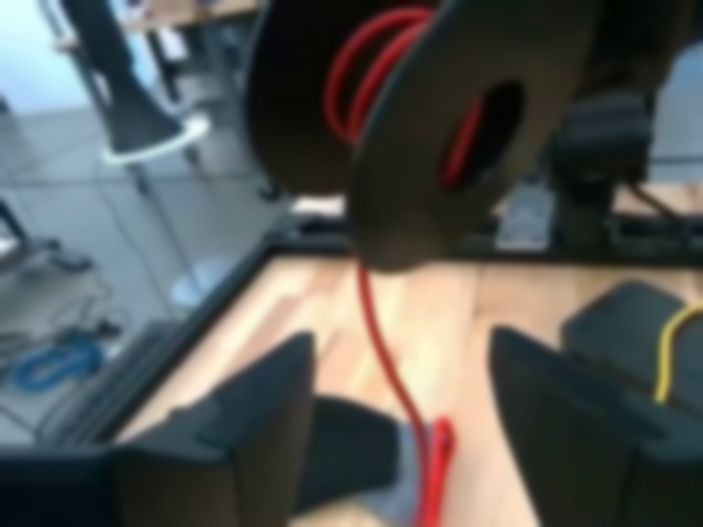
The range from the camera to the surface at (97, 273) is two hundred forty-one centimetres.
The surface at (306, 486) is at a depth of thirty-two centimetres.
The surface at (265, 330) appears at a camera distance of fifty centimetres.
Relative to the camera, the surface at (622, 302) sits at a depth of thirty-six centimetres.
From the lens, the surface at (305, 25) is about nine centimetres away.
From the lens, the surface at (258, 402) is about seven centimetres away.
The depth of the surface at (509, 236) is fifty centimetres.
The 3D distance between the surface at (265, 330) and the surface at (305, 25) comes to forty-three centimetres.
